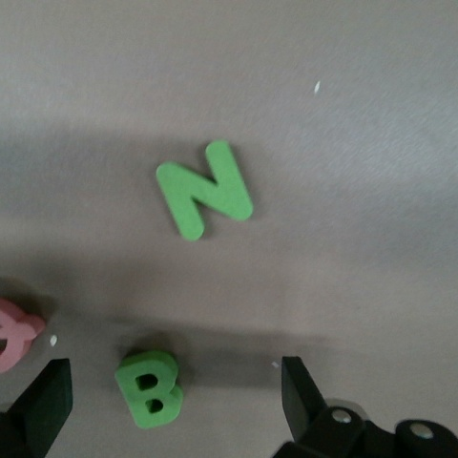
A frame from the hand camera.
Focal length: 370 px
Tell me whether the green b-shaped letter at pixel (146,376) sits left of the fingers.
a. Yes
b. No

a.

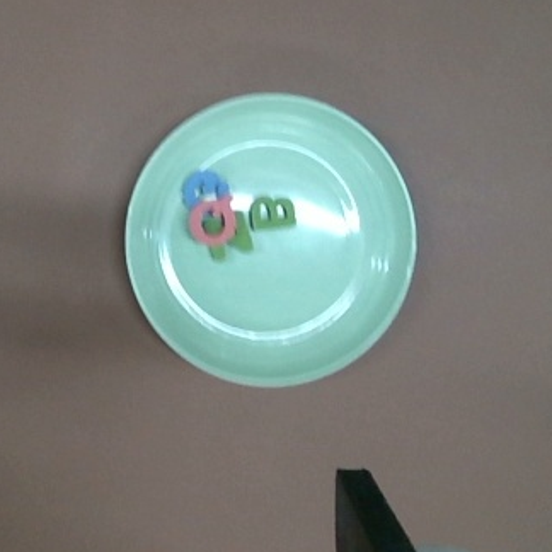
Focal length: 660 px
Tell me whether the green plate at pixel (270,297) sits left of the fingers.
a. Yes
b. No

b.

